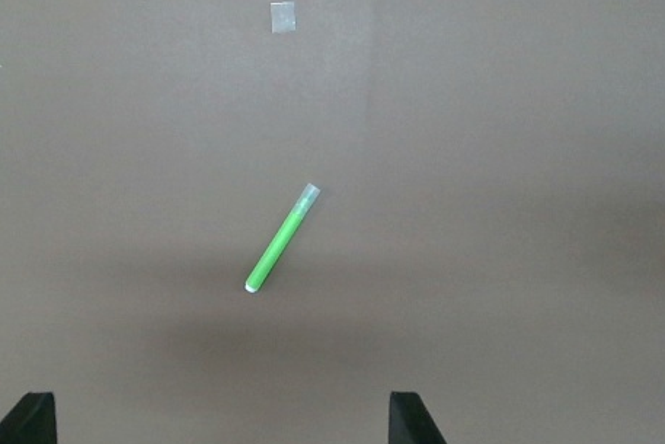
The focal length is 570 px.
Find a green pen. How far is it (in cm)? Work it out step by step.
Position in the image: (310, 192)
Edges: (249, 290), (315, 187)
Size in pixels = √((315 - 249)² + (290 - 187)²) = 122 px
Real size ≈ 12.9 cm
Distance = focal length × real size / size in pixels = 570 × 12.9 / 122 = 60.3 cm
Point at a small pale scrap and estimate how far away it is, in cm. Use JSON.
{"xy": [281, 10], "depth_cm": 57.6}
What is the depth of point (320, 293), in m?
0.61
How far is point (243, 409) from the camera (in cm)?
62.5
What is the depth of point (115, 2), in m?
0.58
